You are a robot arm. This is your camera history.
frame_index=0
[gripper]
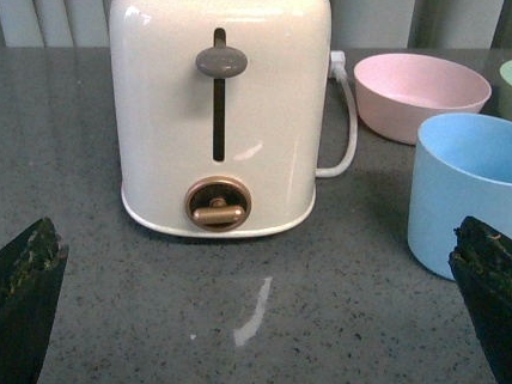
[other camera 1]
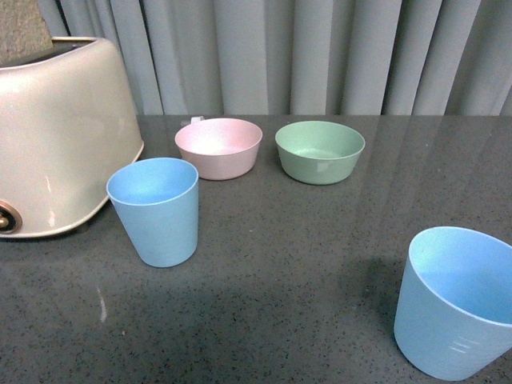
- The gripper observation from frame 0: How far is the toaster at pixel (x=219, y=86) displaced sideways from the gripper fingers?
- left: 0.2 cm
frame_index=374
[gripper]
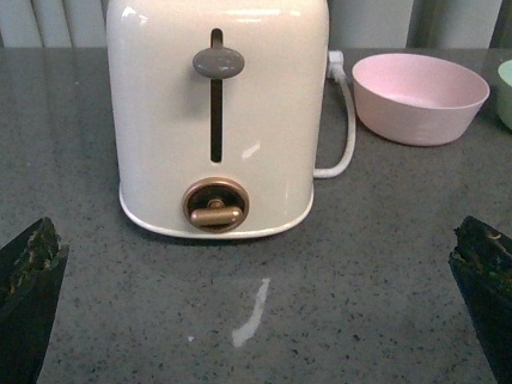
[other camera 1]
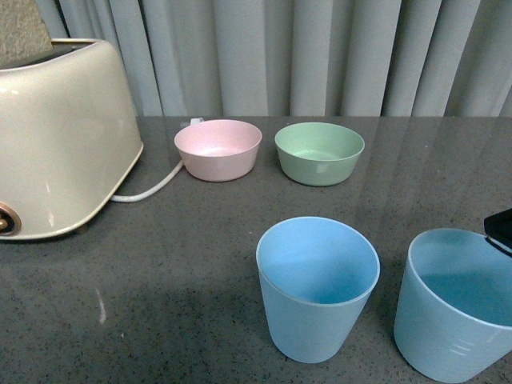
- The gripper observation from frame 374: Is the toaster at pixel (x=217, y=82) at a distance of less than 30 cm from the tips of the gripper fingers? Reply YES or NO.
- YES
